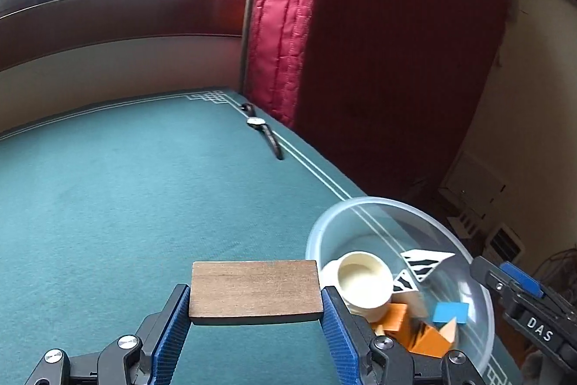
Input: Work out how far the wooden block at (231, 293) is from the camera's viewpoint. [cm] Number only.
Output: 11.2
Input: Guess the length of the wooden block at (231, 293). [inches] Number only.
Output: 2.2
